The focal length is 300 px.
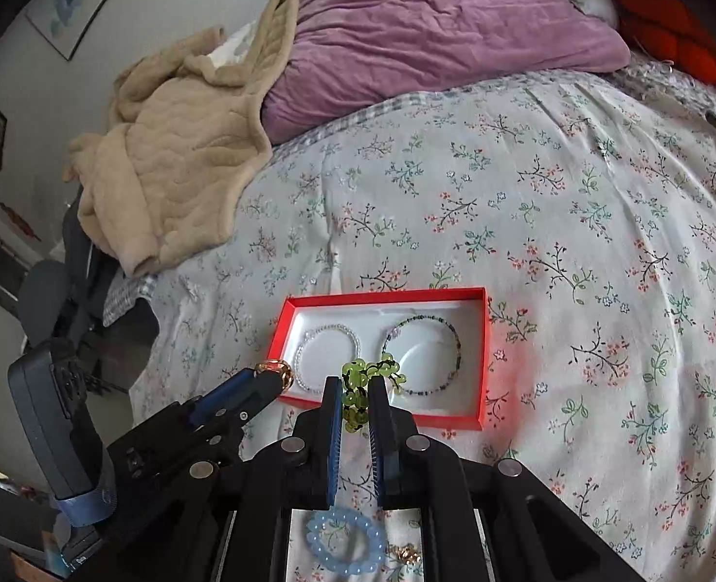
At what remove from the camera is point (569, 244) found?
0.225 metres

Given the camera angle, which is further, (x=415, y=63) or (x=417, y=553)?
(x=415, y=63)

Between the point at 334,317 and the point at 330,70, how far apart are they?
0.502 metres

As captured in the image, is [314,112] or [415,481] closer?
[415,481]

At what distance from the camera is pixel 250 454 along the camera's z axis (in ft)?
0.861

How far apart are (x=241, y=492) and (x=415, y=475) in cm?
4.6

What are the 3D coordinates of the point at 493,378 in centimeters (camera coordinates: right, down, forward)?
(10.8, 6.9, 21.4)

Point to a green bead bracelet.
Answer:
(361,370)

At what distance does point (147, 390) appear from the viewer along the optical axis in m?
0.476

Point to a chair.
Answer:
(50, 293)

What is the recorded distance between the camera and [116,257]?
612 mm

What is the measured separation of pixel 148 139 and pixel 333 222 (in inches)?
27.69

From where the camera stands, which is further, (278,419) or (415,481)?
(278,419)

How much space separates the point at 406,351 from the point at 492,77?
0.511 metres

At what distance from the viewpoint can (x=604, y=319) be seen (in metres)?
0.183

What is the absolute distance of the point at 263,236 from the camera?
43.1 cm

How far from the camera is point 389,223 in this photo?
33.6cm

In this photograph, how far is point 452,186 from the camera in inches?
12.48

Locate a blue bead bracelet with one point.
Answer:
(347, 541)

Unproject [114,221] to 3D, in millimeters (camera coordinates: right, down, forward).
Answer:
(-615, -188, 558)
